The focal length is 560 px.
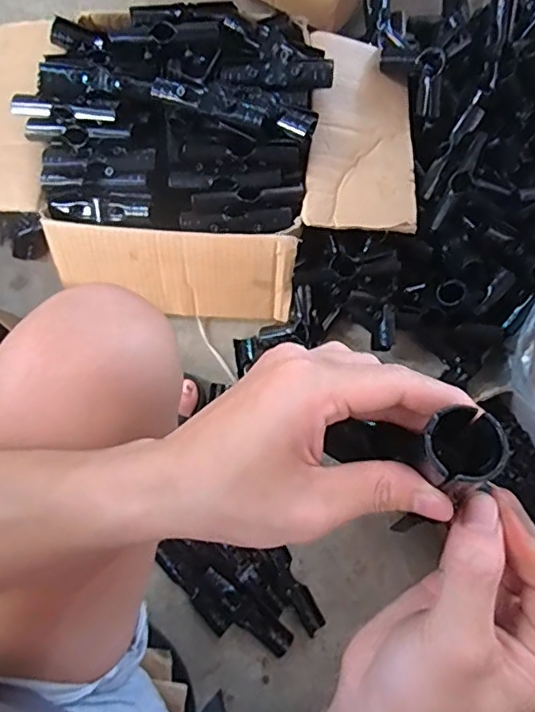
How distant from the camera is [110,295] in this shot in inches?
13.49

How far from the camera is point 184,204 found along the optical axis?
63.9 cm

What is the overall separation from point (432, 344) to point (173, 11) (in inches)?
20.88

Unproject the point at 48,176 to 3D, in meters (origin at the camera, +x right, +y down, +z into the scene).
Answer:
(-0.256, -0.212, 0.638)

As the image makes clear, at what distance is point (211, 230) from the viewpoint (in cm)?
64.5

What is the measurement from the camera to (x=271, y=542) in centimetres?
24.2

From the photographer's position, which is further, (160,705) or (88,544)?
(160,705)

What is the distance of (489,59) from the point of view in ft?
2.313

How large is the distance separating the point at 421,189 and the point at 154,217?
13.32 inches

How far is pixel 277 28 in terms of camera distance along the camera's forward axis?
669 mm

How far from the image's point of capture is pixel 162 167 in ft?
2.078

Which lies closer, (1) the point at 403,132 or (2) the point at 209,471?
(2) the point at 209,471

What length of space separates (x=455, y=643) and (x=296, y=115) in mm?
545

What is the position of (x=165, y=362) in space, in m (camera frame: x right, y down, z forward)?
(-0.063, 0.003, 0.343)

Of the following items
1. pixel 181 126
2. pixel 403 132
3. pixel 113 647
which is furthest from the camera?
pixel 403 132

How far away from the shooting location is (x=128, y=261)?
677mm

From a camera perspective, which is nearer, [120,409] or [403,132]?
[120,409]

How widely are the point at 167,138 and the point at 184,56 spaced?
0.369ft

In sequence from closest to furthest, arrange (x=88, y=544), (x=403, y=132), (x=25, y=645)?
(x=88, y=544) < (x=25, y=645) < (x=403, y=132)

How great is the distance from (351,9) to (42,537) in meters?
0.791

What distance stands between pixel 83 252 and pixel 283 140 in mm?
278

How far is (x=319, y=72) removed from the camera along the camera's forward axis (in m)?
0.636

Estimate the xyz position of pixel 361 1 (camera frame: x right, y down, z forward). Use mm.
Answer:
(135, -510, 759)
